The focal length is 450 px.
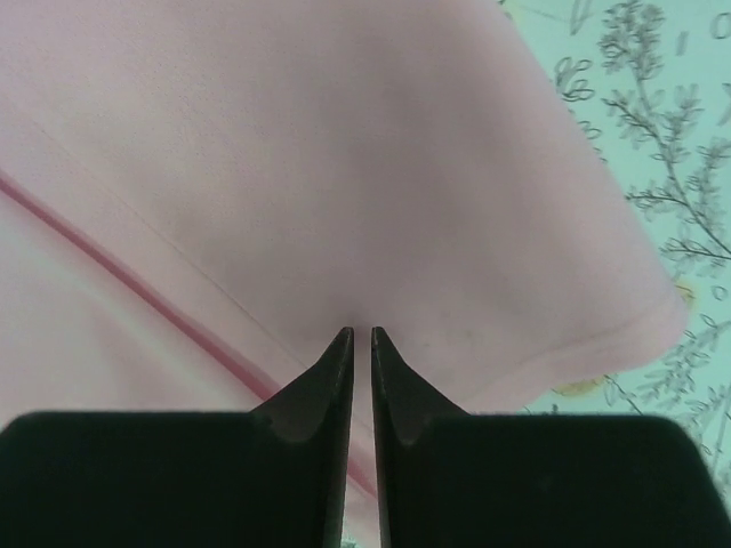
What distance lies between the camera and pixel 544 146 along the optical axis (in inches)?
5.28

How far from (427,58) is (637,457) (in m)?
0.12

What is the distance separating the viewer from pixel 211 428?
0.126 feet

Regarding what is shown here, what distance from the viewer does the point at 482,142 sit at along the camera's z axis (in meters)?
0.13

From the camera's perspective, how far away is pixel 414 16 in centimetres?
11.8

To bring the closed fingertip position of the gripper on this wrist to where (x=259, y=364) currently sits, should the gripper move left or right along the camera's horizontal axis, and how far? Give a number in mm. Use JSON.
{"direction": "left", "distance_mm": 38}

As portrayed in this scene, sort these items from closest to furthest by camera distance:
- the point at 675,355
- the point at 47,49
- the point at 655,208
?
the point at 47,49
the point at 655,208
the point at 675,355

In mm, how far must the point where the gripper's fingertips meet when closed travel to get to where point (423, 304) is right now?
24

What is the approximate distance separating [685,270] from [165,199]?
0.18 metres

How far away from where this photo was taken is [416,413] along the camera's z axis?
78 mm

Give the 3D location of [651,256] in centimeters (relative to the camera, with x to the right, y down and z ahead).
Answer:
(9.9, -0.8, 15.3)

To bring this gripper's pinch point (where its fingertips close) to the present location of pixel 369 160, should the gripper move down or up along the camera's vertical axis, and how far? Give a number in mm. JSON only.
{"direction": "up", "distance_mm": 55}

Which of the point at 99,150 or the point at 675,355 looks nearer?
the point at 99,150

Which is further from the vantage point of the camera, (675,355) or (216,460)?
(675,355)

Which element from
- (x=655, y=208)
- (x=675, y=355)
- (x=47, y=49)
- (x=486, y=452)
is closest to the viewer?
(x=486, y=452)

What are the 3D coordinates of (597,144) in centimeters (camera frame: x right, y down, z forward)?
(7.2, -4.2, 13.7)

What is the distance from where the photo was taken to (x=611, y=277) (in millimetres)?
151

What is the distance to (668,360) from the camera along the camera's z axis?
0.18 m

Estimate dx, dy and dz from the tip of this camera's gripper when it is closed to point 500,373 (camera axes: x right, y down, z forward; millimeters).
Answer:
(52, 17, 19)

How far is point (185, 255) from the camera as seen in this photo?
0.14m

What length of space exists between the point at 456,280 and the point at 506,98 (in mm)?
58

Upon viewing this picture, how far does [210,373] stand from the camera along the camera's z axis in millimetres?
165

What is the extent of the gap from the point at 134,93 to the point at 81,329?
8.3cm

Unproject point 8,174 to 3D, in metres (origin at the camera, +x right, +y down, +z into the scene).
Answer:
(-0.105, -0.031, 0.130)

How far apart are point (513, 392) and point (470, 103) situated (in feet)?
0.35

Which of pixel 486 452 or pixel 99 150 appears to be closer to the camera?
pixel 486 452
